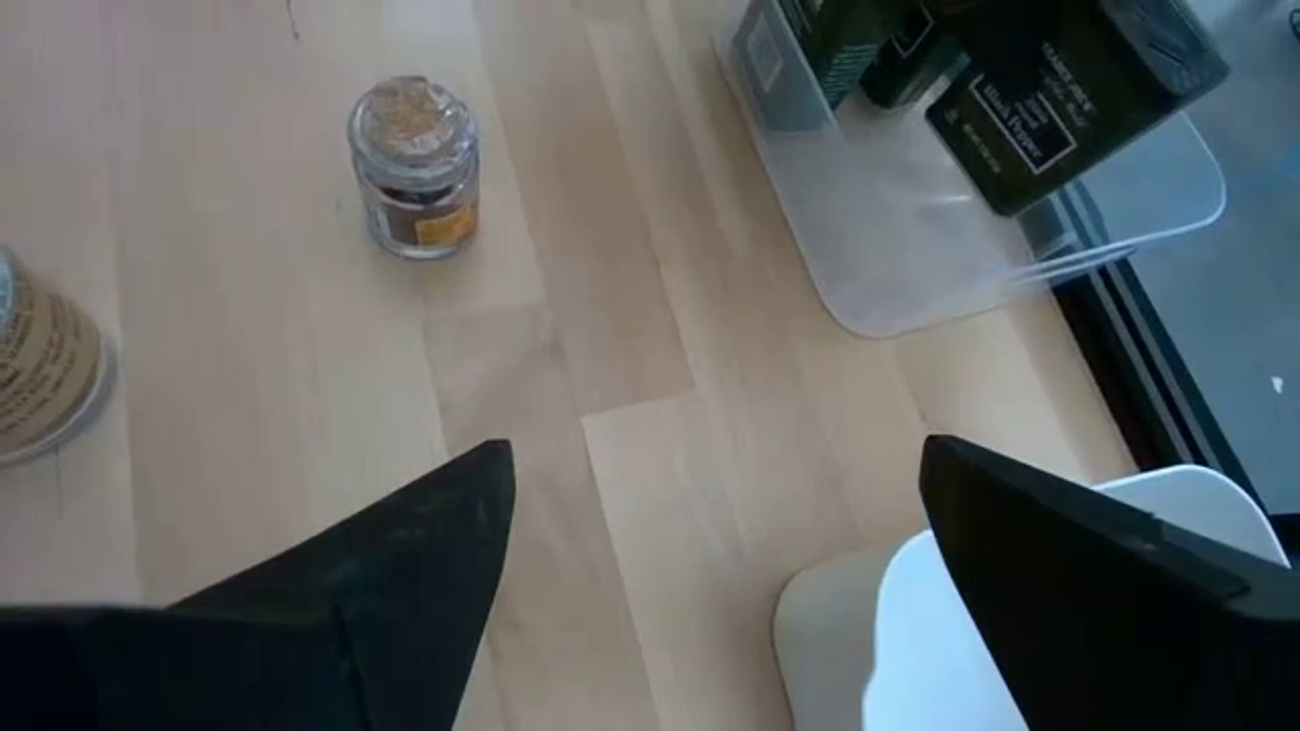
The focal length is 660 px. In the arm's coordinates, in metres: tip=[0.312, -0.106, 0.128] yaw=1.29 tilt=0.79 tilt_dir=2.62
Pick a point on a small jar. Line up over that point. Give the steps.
Small jar: pixel (413, 130)
Spot straight below the gripper: (591, 565)
Error right in the image: about -0.070 m
Error up in the image: about 0.118 m
Image right, in the arm's axes = (cos(yaw), sin(yaw)) = (cos(1.29), sin(1.29)) = (0.277, 0.961)
Image up, in the arm's axes = (-sin(yaw), cos(yaw)) = (-0.961, 0.277)
Move = error right * image right + error up * image up = -0.070 * (0.277, 0.961) + 0.118 * (-0.961, 0.277) = (-0.133, -0.035) m
New position = tip + move = (0.312, -0.106) + (-0.133, -0.035) = (0.179, -0.141) m
Distance to move = sqrt((-0.133)^2 + (-0.035)^2) = 0.138 m
Lined up already (within 0.02 m)? 0.138 >= 0.02, so no
